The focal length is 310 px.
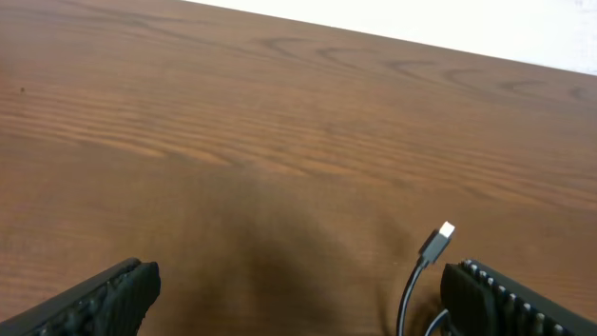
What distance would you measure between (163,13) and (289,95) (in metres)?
0.262

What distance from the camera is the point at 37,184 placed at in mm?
250

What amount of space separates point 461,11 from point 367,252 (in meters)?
0.479

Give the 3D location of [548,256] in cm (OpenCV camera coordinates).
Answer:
(23.3, 8.2, 28.1)

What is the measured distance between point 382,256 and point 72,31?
0.465 m

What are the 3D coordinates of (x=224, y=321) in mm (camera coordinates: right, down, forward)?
(-49, 102, 205)

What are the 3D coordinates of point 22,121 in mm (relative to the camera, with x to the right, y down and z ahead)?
(-258, -44, 289)

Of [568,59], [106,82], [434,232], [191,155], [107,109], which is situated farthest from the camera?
[568,59]

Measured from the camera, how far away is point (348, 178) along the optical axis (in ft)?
1.008

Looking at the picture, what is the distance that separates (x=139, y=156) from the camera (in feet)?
0.932

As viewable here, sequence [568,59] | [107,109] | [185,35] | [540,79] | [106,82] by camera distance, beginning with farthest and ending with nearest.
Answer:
[568,59], [540,79], [185,35], [106,82], [107,109]

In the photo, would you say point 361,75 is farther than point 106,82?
Yes

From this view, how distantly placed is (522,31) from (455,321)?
2.105 ft

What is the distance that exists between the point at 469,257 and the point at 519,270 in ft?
0.150

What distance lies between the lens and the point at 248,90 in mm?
377

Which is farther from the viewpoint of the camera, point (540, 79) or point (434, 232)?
point (540, 79)

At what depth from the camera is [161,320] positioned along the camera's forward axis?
19.9 cm

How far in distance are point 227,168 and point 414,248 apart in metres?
0.183

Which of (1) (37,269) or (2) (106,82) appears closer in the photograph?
(1) (37,269)

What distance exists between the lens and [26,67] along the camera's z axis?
0.342 meters

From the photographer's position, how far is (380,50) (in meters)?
0.509

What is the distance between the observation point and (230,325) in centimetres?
20.4

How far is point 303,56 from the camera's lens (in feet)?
1.489
